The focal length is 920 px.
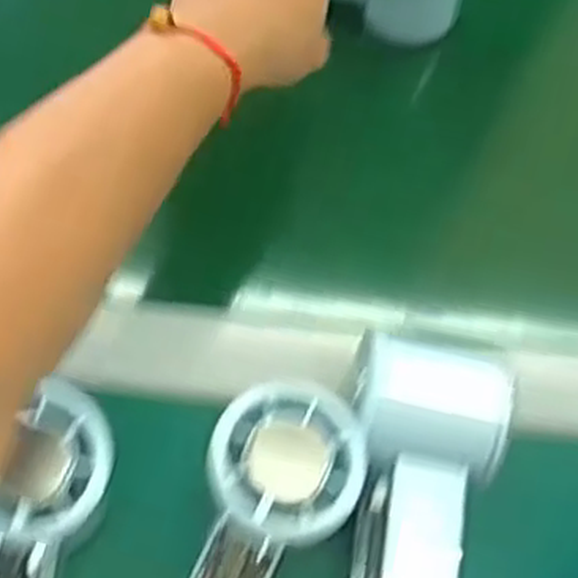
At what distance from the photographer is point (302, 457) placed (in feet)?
1.169

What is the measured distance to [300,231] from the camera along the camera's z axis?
201.5cm

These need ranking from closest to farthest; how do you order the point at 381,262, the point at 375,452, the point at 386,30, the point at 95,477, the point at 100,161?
the point at 100,161 → the point at 95,477 → the point at 375,452 → the point at 386,30 → the point at 381,262

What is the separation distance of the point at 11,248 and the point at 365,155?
5.605 feet

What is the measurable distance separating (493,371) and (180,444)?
0.136 m

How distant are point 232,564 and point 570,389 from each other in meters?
0.255

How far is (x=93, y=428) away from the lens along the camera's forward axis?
0.350 metres

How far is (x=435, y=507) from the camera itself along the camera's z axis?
379 mm

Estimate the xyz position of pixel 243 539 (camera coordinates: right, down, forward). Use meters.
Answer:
(-0.018, 0.094, 0.353)

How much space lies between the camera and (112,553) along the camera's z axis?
0.394 metres

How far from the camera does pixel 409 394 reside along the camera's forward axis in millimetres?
380

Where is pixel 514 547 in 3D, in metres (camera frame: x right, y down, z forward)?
(0.131, 0.152, 0.577)

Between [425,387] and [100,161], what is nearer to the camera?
[100,161]

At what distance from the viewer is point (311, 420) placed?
0.362 meters

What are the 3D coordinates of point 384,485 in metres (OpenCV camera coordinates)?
(0.037, 0.078, 0.379)

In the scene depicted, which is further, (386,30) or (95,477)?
(386,30)

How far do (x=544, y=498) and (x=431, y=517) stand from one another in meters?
0.226

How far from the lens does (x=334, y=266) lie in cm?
201.4

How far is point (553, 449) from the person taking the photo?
583 millimetres

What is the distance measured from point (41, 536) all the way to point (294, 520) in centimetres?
9.3

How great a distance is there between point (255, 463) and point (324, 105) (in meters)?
1.619

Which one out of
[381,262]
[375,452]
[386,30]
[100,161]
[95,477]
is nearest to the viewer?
[100,161]

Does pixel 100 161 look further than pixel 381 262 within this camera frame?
No
